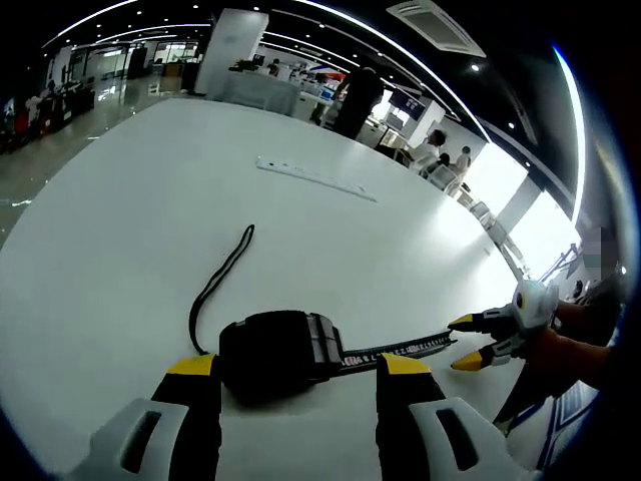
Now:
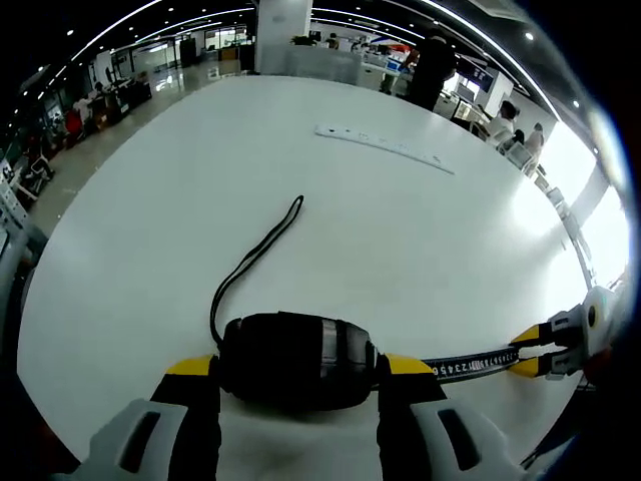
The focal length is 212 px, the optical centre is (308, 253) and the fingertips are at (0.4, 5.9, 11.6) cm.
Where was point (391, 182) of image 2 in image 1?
[324, 212]
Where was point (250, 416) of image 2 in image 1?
[241, 414]
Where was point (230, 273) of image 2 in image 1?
[203, 289]
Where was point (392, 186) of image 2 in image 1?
[325, 216]
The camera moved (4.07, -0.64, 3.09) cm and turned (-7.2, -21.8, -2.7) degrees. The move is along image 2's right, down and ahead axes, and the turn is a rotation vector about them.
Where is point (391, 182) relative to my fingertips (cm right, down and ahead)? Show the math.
In image 1: (324, 212)
Lens distortion: too large to triangulate
Estimated depth ~ 28.0 cm
Right of the camera ~ 12.1 cm
Down from the camera ~ -10.3 cm
From the fingertips = (right, down, depth) - fingertips = (12.1, -10.3, 28.0) - (0.4, 5.9, 11.6) = (11.7, -16.2, 16.4) cm
Would the fingertips close on that exact spot? no
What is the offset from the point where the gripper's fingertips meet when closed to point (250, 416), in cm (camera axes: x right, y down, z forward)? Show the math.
In image 1: (241, 414)
Lens distortion: too large to triangulate
Estimated depth ~ 12.5 cm
Right of the camera ~ -4.5 cm
Down from the camera ~ 12.7 cm
From the fingertips = (right, down, depth) - fingertips = (-4.5, 12.7, 12.5) - (0.4, 5.9, 11.6) = (-4.9, 6.8, 0.9) cm
Would the fingertips close on that exact spot? no
